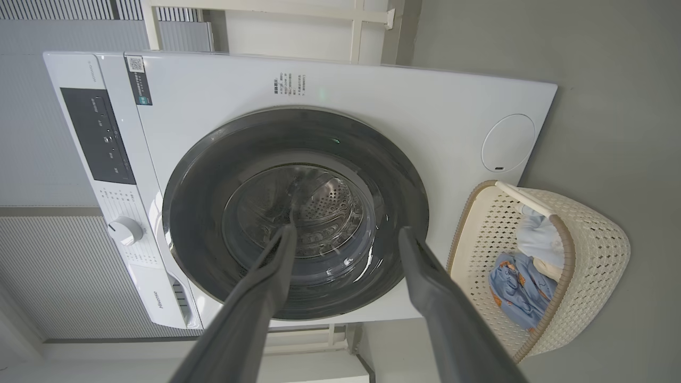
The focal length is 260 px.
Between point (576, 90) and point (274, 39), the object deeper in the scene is point (274, 39).
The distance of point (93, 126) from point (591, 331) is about 82 centimetres.
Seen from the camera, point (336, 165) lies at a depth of 43 centimetres.
